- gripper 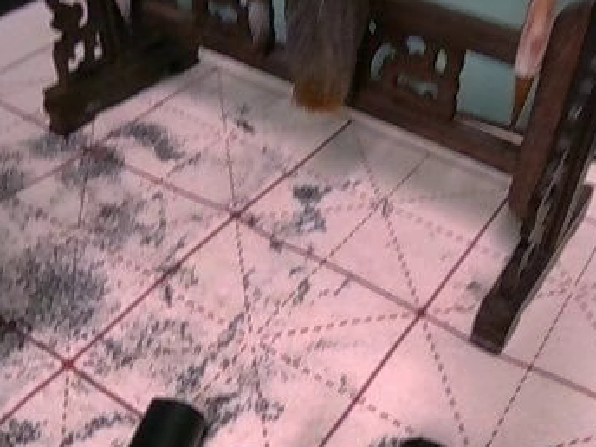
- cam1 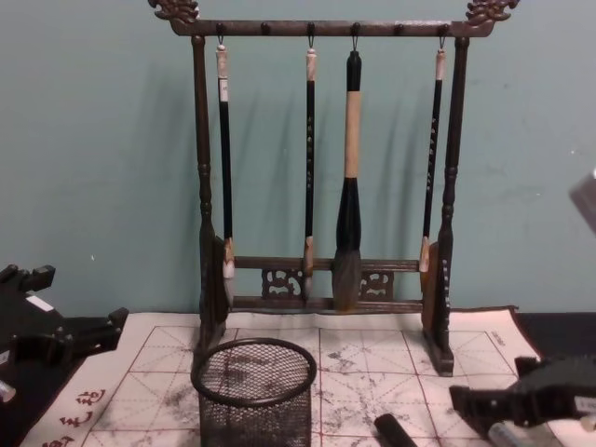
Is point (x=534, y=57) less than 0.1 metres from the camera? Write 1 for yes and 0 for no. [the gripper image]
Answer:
0
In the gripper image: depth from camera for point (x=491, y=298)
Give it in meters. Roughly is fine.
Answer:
Somewhere near 0.26 metres.
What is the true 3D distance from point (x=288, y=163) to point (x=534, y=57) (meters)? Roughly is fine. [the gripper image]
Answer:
approx 0.16 metres
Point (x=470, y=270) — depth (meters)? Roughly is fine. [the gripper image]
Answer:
0.29 metres or so.
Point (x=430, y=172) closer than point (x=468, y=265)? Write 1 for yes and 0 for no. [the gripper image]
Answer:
0
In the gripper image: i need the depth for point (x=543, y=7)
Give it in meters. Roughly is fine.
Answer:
Looks like 0.21 metres.
